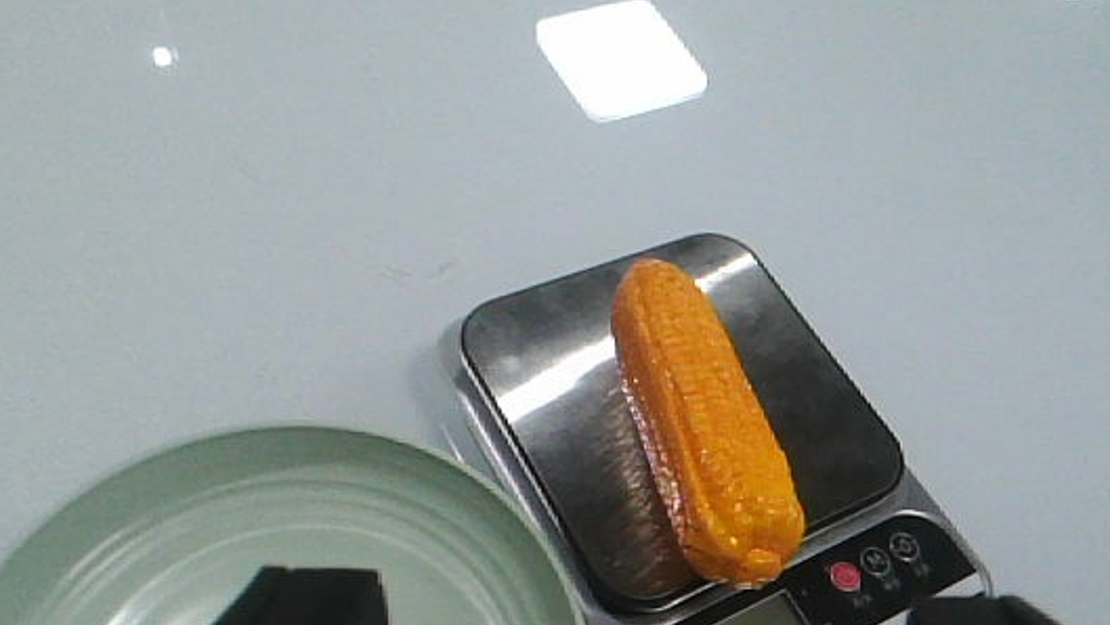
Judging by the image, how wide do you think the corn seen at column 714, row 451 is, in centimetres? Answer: about 4.3 centimetres
